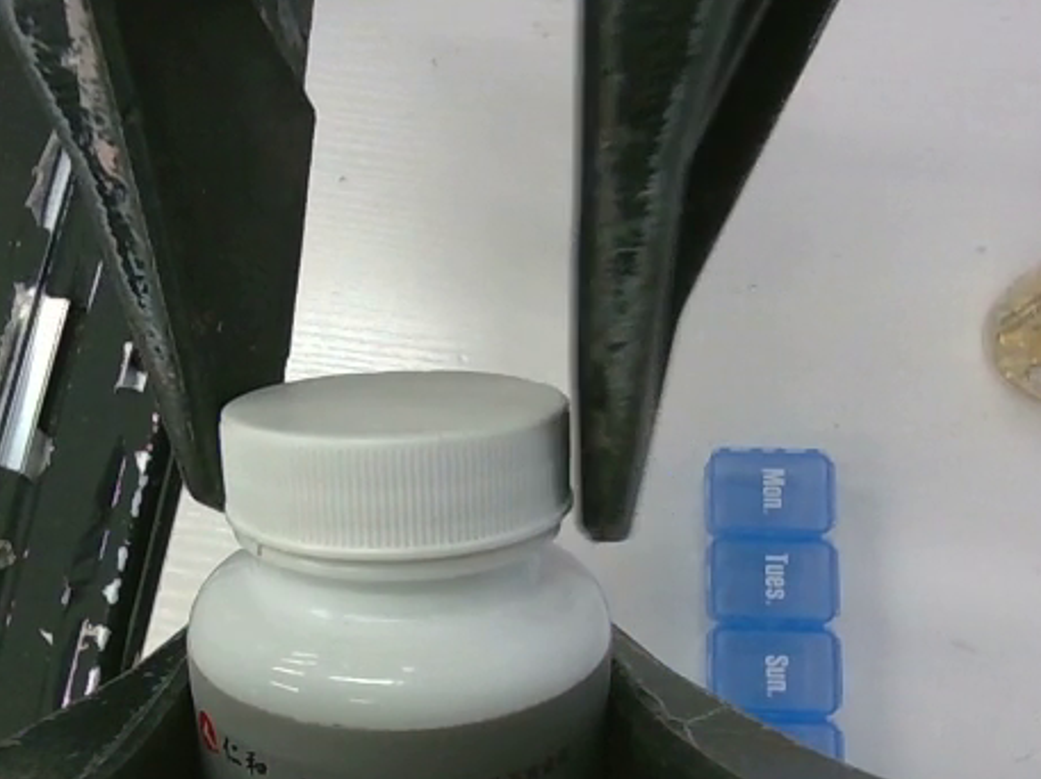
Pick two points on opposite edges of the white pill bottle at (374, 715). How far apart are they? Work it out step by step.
Real size: about 4.4 cm
Edge pixels: (197, 715), (602, 715)
Size in pixels = 602 - 197 = 405 px
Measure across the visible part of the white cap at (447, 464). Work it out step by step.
Real size: about 3.5 cm
Edge pixels: (224, 470), (568, 461)
Size in pixels = sqrt((568 - 224)^2 + (470 - 461)^2) = 344 px
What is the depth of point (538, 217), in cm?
33.3
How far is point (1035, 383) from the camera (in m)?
0.29
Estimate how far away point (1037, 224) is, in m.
0.31
